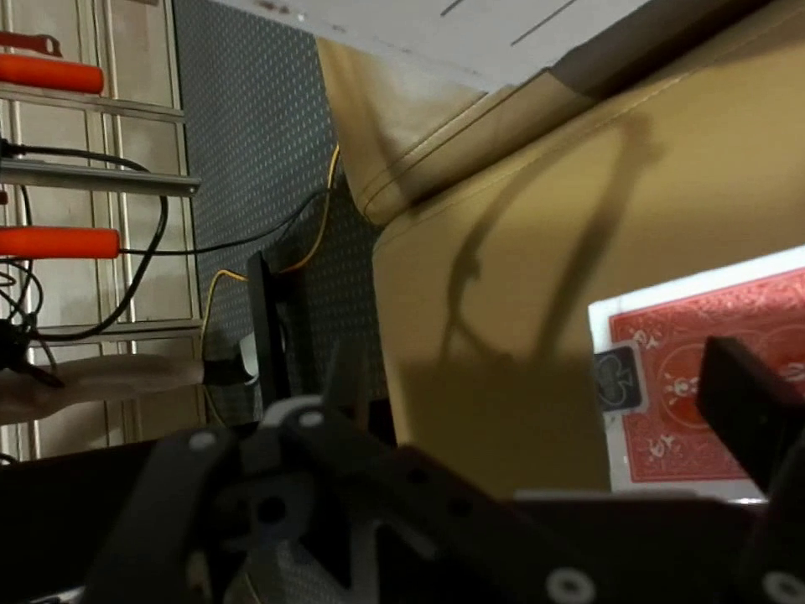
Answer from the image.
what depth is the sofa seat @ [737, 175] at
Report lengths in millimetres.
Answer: 219 mm
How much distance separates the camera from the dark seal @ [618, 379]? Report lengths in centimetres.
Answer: 19.9 cm
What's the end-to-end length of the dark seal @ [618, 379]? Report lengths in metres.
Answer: 0.020 m
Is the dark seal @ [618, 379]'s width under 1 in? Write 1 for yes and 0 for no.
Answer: 1
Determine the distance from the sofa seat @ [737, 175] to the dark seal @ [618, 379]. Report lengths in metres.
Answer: 0.087 m
